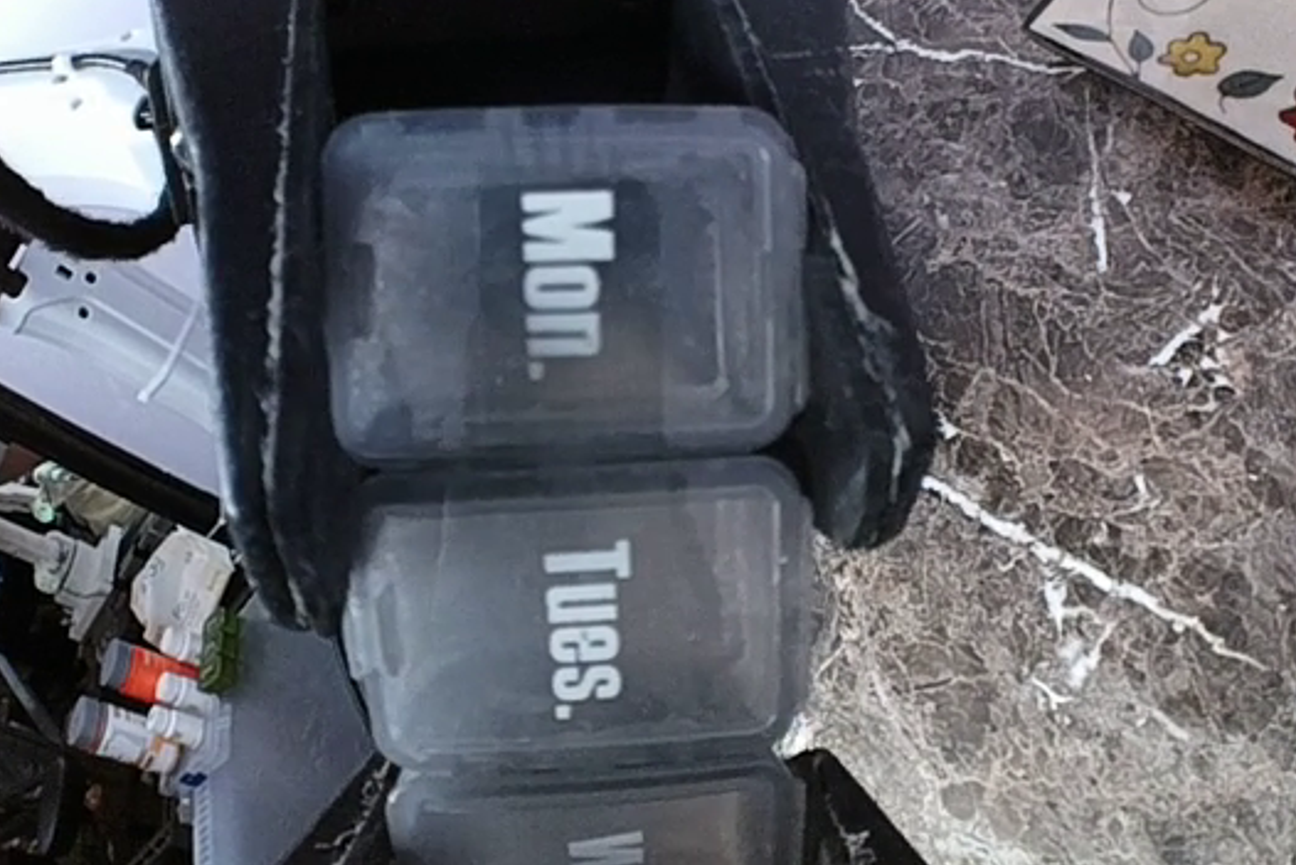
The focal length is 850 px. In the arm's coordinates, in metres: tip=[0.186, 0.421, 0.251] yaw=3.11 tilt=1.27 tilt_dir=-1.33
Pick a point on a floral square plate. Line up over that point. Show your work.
Floral square plate: at (1284, 60)
Where the gripper would land: (1061, 852)
Offset right in the picture ~ 0.226 m
Offset up in the picture ~ 0.266 m
Picture right, in the arm's axes = (cos(yaw), sin(yaw)) = (cos(3.11), sin(3.11)) = (-1.000, 0.032)
Picture up, in the arm's axes = (-sin(yaw), cos(yaw)) = (-0.032, -1.000)
Move = offset right * picture right + offset up * picture up = 0.226 * (-1.000, 0.032) + 0.266 * (-0.032, -1.000) = (-0.235, -0.259) m
New position = tip + move = (0.186, 0.421) + (-0.235, -0.259) = (-0.049, 0.162) m
Length of the move = sqrt((-0.235)**2 + (-0.259)**2) = 0.350 m
Lined up to begin with (within 0.02 m)? 0.350 >= 0.02, so no
